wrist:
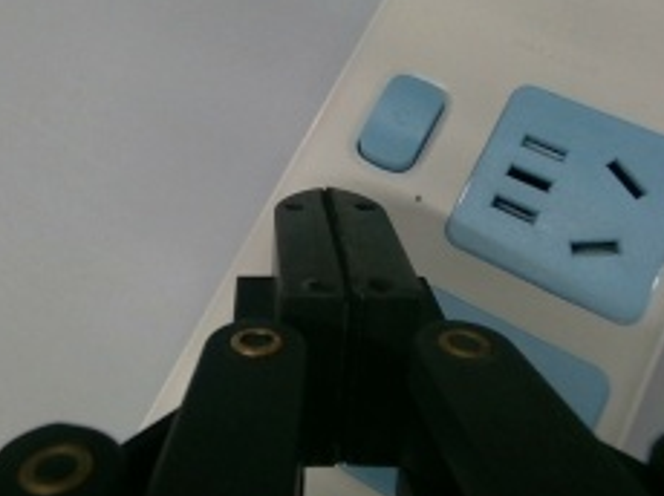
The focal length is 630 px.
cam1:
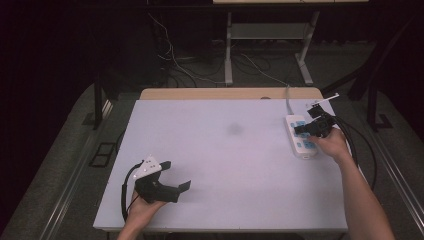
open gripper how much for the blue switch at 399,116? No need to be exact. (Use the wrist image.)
~1 cm.
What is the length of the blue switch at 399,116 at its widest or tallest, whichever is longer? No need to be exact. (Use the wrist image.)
~2 cm.
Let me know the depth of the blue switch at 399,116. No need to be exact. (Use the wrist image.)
~12 cm.
